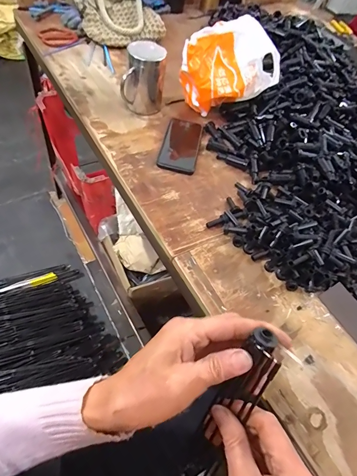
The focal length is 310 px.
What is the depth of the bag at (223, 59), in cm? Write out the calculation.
Edges: (180, 83), (275, 45)
Real span ≈ 21.7 cm
Span in the image = sqrt((275 - 180)^2 + (83 - 45)^2) = 102 px
Distance from the camera = focal length * real span / span in the image = 310 * 21.7 / 102 = 66.0 cm
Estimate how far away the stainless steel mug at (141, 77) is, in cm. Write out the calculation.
Edges: (146, 40), (138, 114)
Real span ≈ 15.3 cm
Span in the image = sqrt((146 - 138)^2 + (114 - 40)^2) = 74 px
Distance from the camera = focal length * real span / span in the image = 310 * 15.3 / 74 = 64.1 cm
